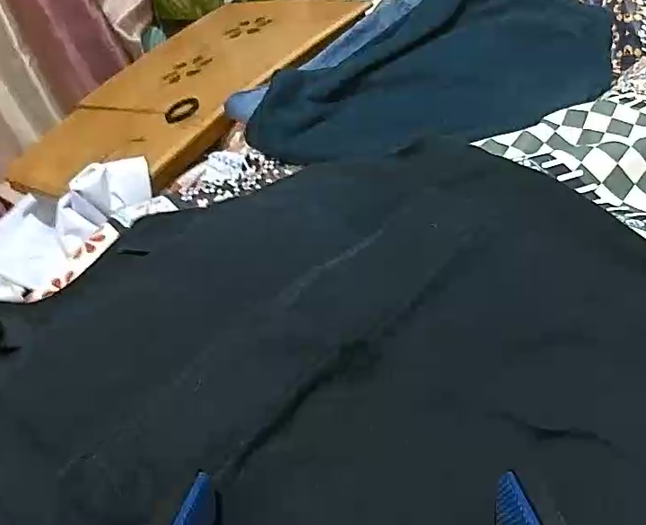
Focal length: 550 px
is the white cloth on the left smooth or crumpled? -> crumpled
If I'm looking through this camera, how far away is the white crumpled cloth near 81,208? Spell it out. -> Fifty-three centimetres
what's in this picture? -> a big dark garment is spread out in front of the gripper, with other clothes, patterned fabric and a wooden board or low table behind it.
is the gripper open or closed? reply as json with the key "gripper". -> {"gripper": "open"}
